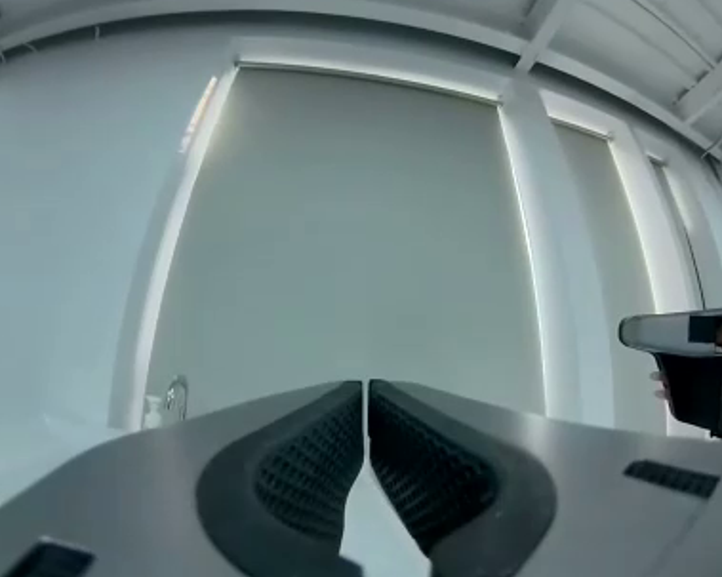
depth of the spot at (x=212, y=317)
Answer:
105.4 cm
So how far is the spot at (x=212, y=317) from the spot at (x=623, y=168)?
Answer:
286.8 cm
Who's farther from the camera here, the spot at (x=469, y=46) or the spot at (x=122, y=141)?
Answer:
the spot at (x=469, y=46)
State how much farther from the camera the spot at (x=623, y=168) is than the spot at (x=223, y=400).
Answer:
63.5 cm
